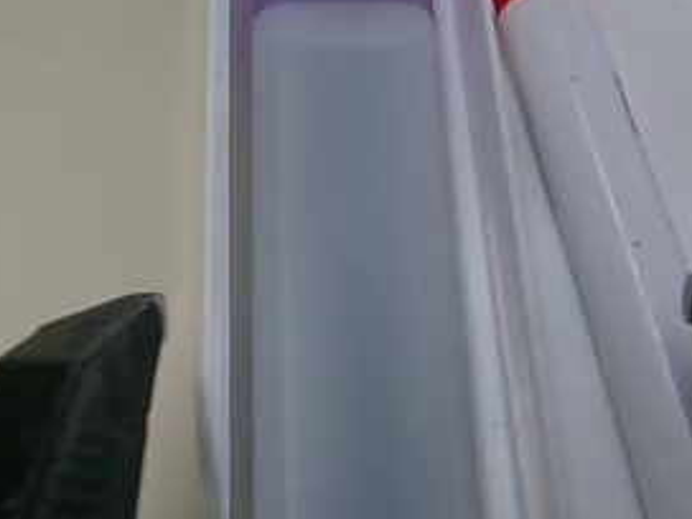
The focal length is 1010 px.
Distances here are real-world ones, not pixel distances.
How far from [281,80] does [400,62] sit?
1.7 cm

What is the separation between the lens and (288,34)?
0.140 m

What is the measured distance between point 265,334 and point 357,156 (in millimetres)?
28

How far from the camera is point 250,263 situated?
0.417 feet

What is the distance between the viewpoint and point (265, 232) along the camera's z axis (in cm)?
12.8

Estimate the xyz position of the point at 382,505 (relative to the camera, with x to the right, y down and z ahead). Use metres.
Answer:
(0.004, 0.027, 0.113)

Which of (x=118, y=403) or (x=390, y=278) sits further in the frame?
(x=390, y=278)

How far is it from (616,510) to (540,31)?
0.216 feet

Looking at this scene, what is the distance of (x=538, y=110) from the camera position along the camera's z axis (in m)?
0.138

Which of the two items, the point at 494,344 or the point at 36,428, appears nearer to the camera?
the point at 36,428

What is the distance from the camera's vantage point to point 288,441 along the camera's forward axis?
0.114 metres

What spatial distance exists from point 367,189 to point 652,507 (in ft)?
0.168

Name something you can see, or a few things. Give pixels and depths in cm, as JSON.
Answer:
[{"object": "short purple-capped marker", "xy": [352, 288], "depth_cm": 12.3}, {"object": "slim red-capped white marker", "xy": [624, 242], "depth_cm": 12.6}]

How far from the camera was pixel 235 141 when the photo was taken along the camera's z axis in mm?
137

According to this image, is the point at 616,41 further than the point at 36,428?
Yes

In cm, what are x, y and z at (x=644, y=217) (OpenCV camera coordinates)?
(3.8, -0.5, 12.9)

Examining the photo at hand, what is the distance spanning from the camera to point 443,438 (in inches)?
4.61

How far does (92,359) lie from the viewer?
0.081 m
